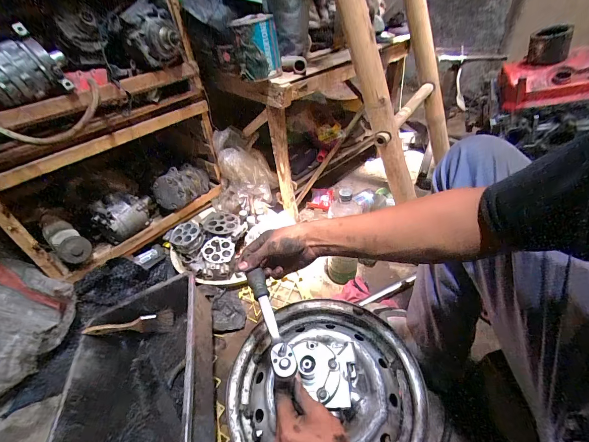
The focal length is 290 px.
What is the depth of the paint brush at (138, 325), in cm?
74.3
